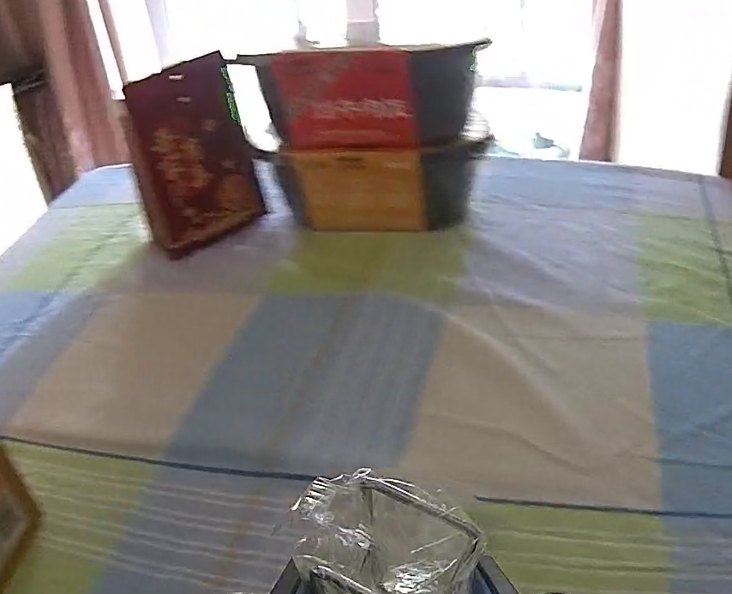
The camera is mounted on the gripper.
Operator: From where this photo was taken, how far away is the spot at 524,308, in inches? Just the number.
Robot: 18
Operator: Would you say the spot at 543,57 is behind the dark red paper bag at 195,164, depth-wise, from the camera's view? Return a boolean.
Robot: True
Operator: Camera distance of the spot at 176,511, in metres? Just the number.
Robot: 0.33
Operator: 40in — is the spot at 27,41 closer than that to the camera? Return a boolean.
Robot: False
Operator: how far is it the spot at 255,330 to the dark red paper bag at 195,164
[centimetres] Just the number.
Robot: 18
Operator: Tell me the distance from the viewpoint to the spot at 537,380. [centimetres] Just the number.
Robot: 39
